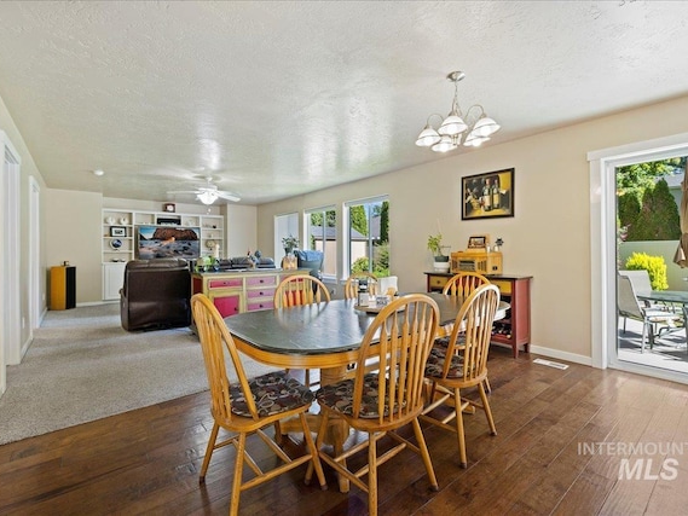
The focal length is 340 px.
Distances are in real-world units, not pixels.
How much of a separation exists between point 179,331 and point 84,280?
3959mm

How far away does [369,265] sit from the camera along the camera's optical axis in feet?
19.9

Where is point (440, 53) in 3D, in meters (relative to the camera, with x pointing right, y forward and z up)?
(0.62, 2.18, 1.31)

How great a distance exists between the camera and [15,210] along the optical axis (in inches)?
135

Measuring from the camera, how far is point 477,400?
260cm

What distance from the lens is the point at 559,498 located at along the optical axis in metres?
1.58

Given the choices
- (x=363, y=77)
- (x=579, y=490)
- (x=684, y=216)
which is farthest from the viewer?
(x=684, y=216)

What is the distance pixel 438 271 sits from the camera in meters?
4.47

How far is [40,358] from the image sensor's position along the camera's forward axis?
3583 mm

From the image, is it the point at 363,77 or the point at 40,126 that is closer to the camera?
the point at 363,77

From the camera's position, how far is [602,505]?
1545 mm

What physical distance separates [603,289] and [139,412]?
418 centimetres

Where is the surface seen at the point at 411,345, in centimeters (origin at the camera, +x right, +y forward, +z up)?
(30, 151, -39)

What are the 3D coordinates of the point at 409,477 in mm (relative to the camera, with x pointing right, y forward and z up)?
(329, 1722, -1113)

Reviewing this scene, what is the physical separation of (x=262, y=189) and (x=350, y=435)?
562 cm

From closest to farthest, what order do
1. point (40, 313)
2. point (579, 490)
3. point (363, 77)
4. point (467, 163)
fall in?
1. point (579, 490)
2. point (363, 77)
3. point (467, 163)
4. point (40, 313)

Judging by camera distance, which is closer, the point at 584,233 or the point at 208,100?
the point at 208,100

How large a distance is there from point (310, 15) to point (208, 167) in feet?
12.4

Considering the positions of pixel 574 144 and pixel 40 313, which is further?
pixel 40 313

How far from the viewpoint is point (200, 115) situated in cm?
316

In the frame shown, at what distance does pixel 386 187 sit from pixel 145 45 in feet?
12.9

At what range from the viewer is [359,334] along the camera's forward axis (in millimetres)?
1729

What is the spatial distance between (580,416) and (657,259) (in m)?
1.90
